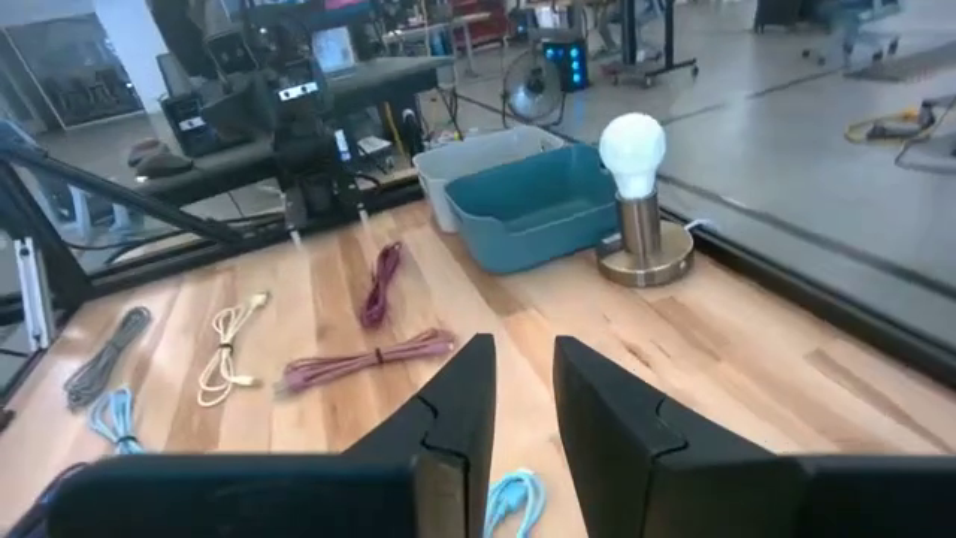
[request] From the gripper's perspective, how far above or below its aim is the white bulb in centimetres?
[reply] 0.7 up
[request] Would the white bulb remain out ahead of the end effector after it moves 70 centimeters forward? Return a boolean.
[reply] False
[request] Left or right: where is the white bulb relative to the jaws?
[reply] right
